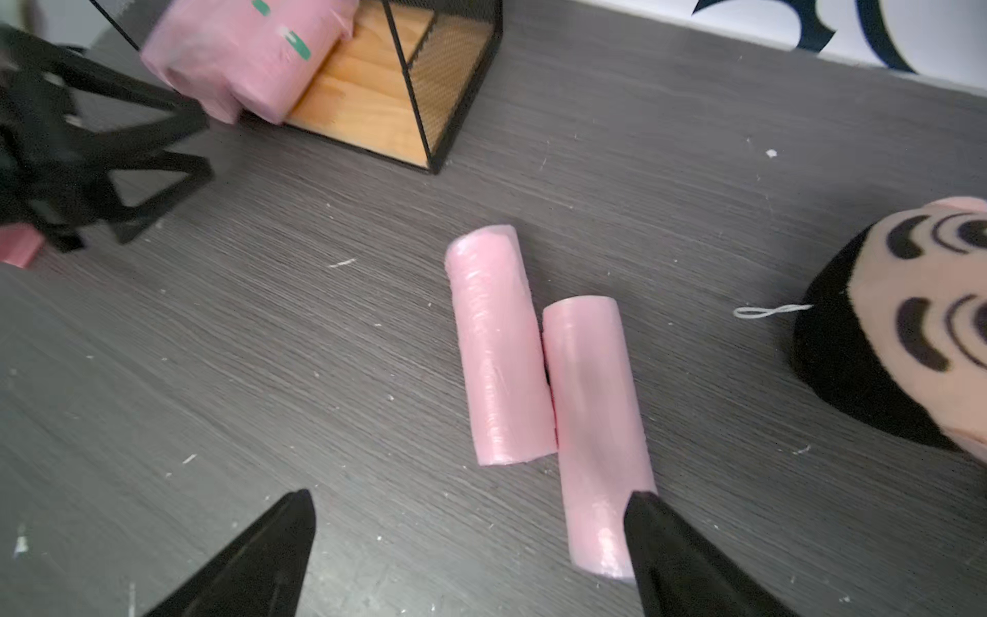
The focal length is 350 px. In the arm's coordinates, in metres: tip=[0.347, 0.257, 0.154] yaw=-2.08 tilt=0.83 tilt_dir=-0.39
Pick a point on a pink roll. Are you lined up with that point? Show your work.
Pink roll: at (509, 397)
Where the gripper would land if lowered straight down: (503, 474)
Error right in the picture ≈ 0.006 m
Error up in the picture ≈ 0.040 m
Picture right, in the arm's axes = (cos(yaw), sin(yaw)) = (cos(-2.08), sin(-2.08)) = (-0.487, -0.873)
Picture up, in the arm's axes = (-sin(yaw), cos(yaw)) = (0.873, -0.487)
Move = error right × picture right + error up × picture up = 0.006 × (-0.487, -0.873) + 0.040 × (0.873, -0.487) = (0.032, -0.025) m
Target = tip + move = (0.347, 0.257) + (0.032, -0.025) = (0.379, 0.232) m
Distance to move = √(0.032² + (-0.025)²) = 0.041 m
Lined up (within 0.02 m)? 0.041 ≥ 0.02, so no
